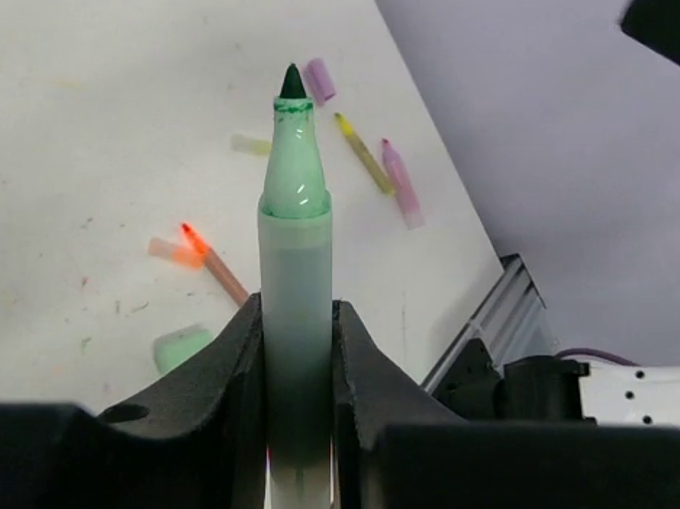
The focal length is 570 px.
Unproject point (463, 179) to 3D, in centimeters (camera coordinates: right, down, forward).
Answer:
(17.1, -10.5, 79.2)

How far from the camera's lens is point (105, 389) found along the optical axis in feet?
1.15

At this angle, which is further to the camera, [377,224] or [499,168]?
[499,168]

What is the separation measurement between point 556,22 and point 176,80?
445mm

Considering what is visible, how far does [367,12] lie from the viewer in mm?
681

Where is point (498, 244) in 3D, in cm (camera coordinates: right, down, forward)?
(22.4, -1.5, 81.1)

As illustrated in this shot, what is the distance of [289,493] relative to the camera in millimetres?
125

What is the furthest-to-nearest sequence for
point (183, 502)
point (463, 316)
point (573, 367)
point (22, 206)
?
point (463, 316) → point (573, 367) → point (22, 206) → point (183, 502)

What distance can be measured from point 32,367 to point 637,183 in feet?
2.15

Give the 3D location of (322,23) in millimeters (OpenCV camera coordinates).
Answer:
(-19, -250, 609)

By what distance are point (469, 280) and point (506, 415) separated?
0.21m

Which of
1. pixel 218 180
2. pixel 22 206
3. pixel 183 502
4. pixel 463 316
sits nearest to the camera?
pixel 183 502

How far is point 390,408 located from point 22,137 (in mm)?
354

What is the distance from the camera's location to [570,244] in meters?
0.75

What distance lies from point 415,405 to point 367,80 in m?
0.60

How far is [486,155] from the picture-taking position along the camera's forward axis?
0.76 metres

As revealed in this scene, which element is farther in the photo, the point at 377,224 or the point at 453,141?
the point at 453,141

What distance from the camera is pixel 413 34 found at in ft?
2.43

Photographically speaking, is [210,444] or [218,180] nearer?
[210,444]

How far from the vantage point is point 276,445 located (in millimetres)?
121

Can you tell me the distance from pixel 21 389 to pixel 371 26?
0.55 metres

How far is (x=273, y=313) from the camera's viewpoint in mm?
110

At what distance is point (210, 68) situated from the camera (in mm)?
479
